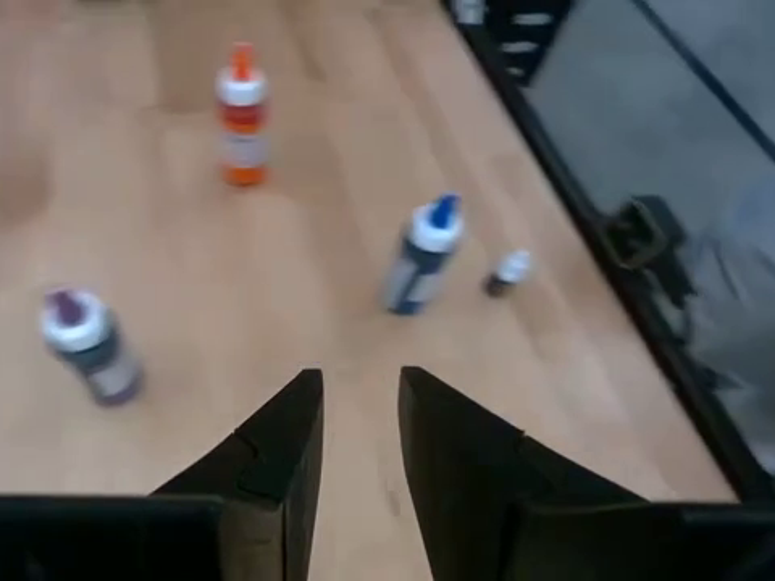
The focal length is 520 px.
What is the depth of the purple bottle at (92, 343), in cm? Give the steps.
Real size ≈ 3.1 cm
Edge pixels: (68, 364), (115, 324)
Size in pixels = √((115 − 68)² + (364 − 324)²) = 62 px
Distance from the camera = focal length × real size / size in pixels = 520 × 3.1 / 62 = 26.0 cm
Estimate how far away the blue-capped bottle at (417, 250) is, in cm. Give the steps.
Real size ≈ 3.1 cm
Edge pixels: (400, 244), (446, 261)
Size in pixels = √((446 − 400)² + (261 − 244)²) = 49 px
Distance from the camera = focal length × real size / size in pixels = 520 × 3.1 / 49 = 32.9 cm
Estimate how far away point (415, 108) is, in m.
0.508
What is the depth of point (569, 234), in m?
0.450
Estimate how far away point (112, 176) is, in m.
0.425
